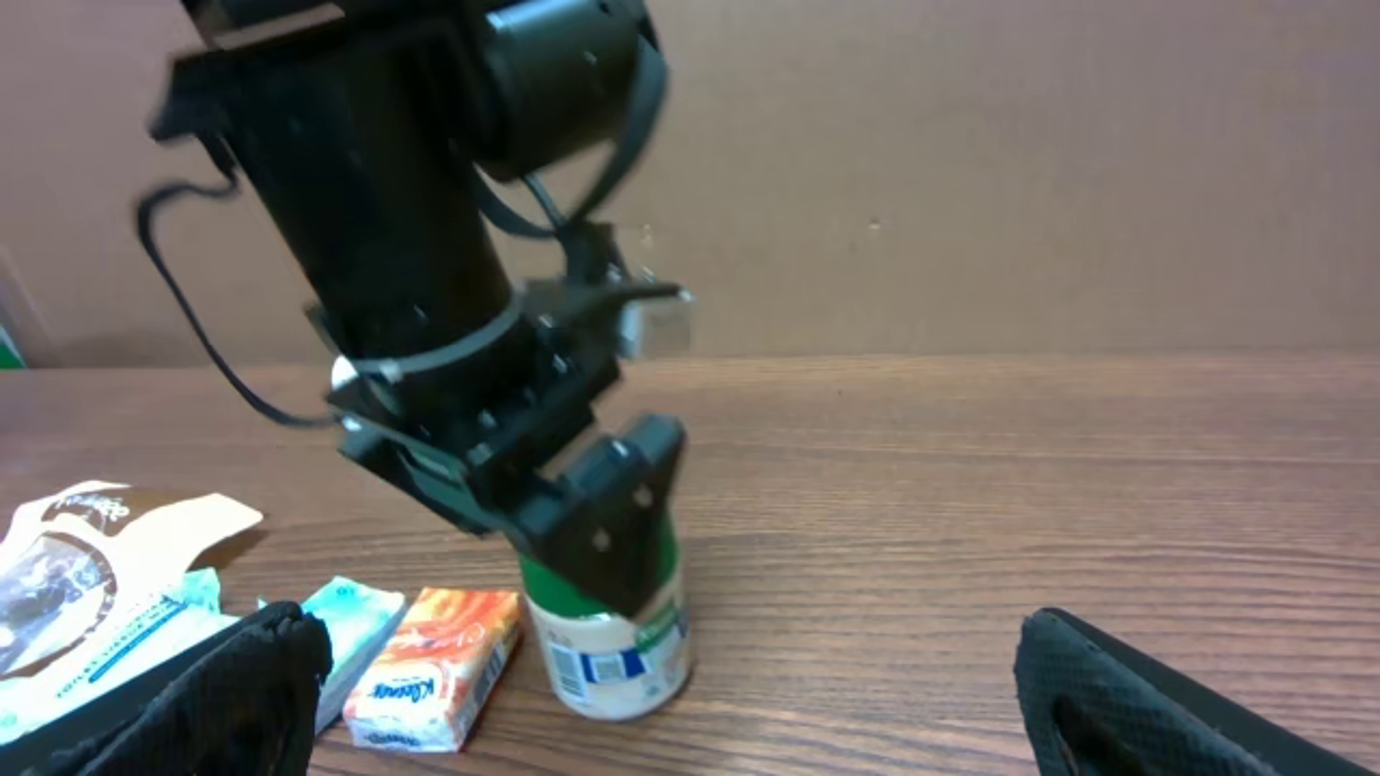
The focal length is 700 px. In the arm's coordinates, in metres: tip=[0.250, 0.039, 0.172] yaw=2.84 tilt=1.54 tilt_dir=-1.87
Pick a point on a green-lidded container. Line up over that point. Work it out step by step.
Green-lidded container: at (615, 658)
Spot straight below the gripper: below the image
Offset right in the image: about -0.042 m
Offset up in the image: about 0.131 m
Image right, in the arm's axes = (cos(yaw), sin(yaw)) = (cos(2.84), sin(2.84)) = (-0.955, 0.297)
Image up, in the arm's axes = (-sin(yaw), cos(yaw)) = (-0.297, -0.955)
Move = offset right * image right + offset up * image up = -0.042 * (-0.955, 0.297) + 0.131 * (-0.297, -0.955) = (0.001, -0.138) m
New position = tip + move = (0.250, 0.039) + (0.001, -0.138) = (0.251, -0.099) m
Length of the move = sqrt(0.001^2 + (-0.138)^2) = 0.138 m
Lined up before the move (within 0.02 m)? 0.138 >= 0.02, so no
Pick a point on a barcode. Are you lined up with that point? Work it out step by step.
Barcode: at (563, 658)
Spot straight below the gripper: below the image
Offset right in the image: about -0.064 m
Offset up in the image: about 0.135 m
Image right, in the arm's axes = (cos(yaw), sin(yaw)) = (cos(2.84), sin(2.84)) = (-0.955, 0.297)
Image up, in the arm's axes = (-sin(yaw), cos(yaw)) = (-0.297, -0.955)
Move = offset right * image right + offset up * image up = -0.064 * (-0.955, 0.297) + 0.135 * (-0.297, -0.955) = (0.021, -0.148) m
New position = tip + move = (0.250, 0.039) + (0.021, -0.148) = (0.271, -0.109) m
Length of the move = sqrt(0.021^2 + (-0.148)^2) = 0.149 m
Lined up (within 0.02 m)? 0.149 >= 0.02, so no
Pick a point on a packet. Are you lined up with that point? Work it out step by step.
Packet: at (419, 697)
Spot straight below the gripper: below the image
Offset right in the image: about -0.127 m
Offset up in the image: about 0.132 m
Image right, in the arm's axes = (cos(yaw), sin(yaw)) = (cos(2.84), sin(2.84)) = (-0.955, 0.297)
Image up, in the arm's axes = (-sin(yaw), cos(yaw)) = (-0.297, -0.955)
Move = offset right * image right + offset up * image up = -0.127 * (-0.955, 0.297) + 0.132 * (-0.297, -0.955) = (0.082, -0.164) m
New position = tip + move = (0.250, 0.039) + (0.082, -0.164) = (0.332, -0.125) m
Length of the move = sqrt(0.082^2 + (-0.164)^2) = 0.183 m
Lined up (within 0.02 m)? 0.183 >= 0.02, so no
